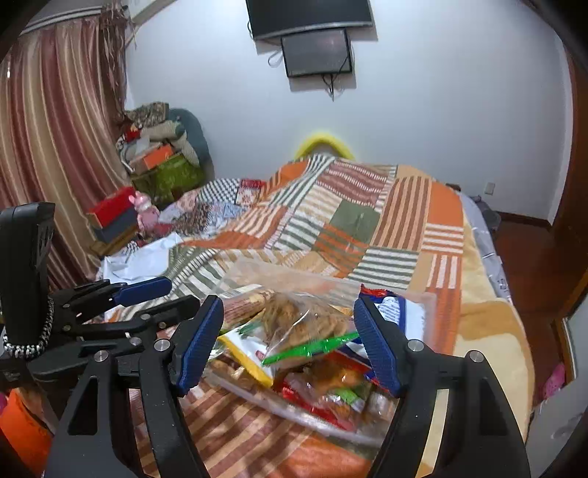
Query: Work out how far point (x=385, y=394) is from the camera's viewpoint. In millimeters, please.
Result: Roughly 157 millimeters.
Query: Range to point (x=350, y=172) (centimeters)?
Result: Roughly 63.9 centimeters.
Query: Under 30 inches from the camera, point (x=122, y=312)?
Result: Yes.
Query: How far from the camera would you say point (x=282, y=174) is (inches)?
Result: Roughly 31.1 inches.
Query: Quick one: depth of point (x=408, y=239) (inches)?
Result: Roughly 18.6 inches.
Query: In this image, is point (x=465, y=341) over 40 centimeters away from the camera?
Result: No.
